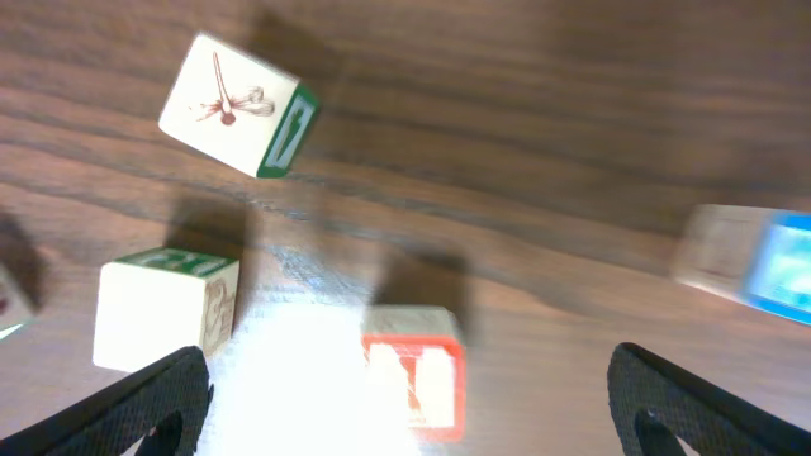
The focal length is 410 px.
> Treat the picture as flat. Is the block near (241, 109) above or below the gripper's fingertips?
Above.
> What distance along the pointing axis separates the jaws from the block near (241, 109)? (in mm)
Approx. 45mm.
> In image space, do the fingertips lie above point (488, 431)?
Yes.
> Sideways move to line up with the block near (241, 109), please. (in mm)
45mm left.
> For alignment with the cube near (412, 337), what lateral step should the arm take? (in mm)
3mm right.
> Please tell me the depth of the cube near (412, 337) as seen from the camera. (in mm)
Approx. 121mm.
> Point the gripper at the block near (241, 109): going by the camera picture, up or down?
Up.
